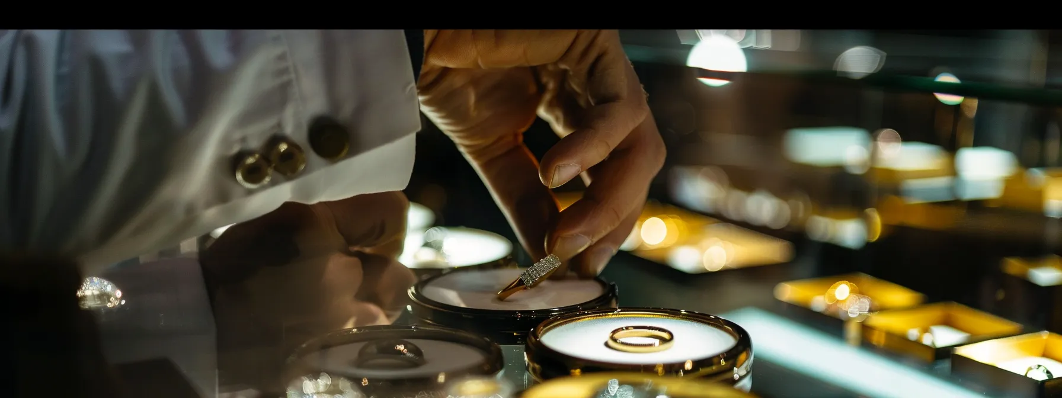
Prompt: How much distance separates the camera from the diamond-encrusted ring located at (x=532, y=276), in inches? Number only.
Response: 15.0

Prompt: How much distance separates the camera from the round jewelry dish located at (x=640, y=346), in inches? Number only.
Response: 12.5

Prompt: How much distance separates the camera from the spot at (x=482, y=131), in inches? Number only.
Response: 18.6

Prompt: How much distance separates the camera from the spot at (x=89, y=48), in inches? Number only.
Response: 12.6

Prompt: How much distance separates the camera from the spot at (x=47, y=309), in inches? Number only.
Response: 13.9

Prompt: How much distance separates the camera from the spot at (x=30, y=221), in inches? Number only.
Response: 13.4

